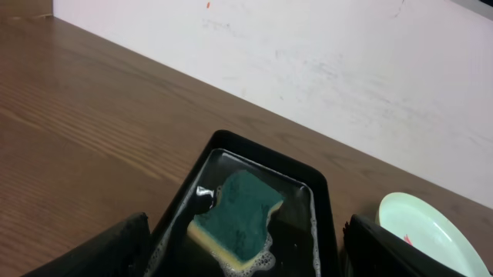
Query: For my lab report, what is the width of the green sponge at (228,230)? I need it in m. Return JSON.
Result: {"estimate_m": 0.063}
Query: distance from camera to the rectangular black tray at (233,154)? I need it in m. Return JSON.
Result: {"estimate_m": 0.387}
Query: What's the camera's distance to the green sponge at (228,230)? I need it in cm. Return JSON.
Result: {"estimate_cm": 24.9}
